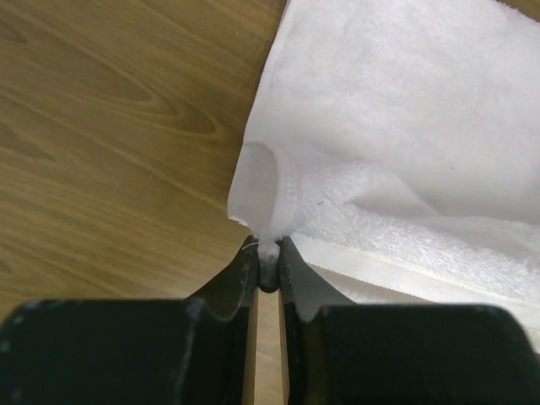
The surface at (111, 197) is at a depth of 26 cm.
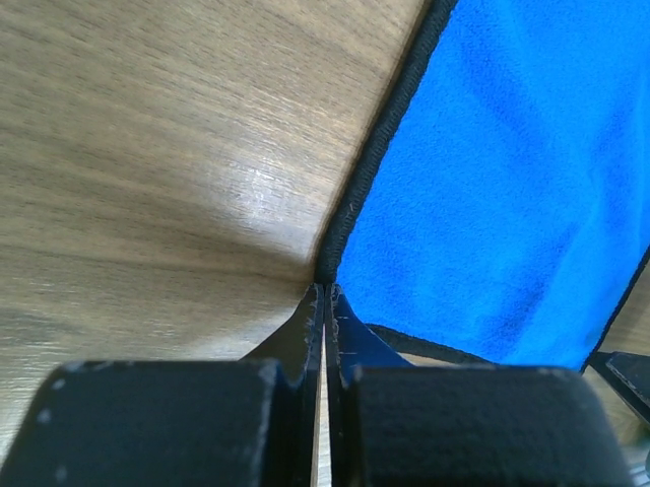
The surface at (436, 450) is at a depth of 3 cm.
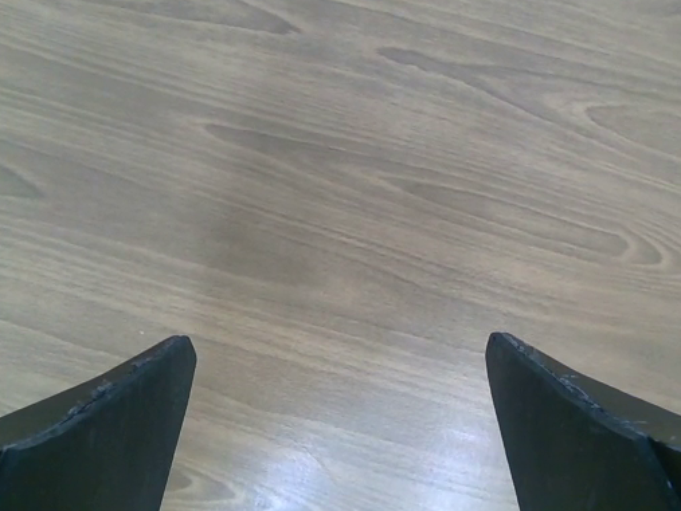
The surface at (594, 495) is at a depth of 8 cm.
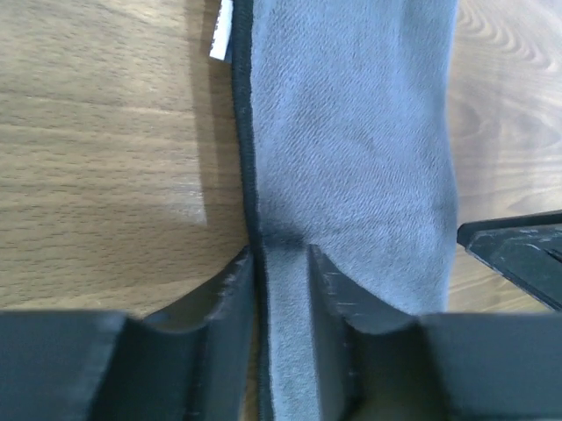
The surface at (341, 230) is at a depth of 17 cm.
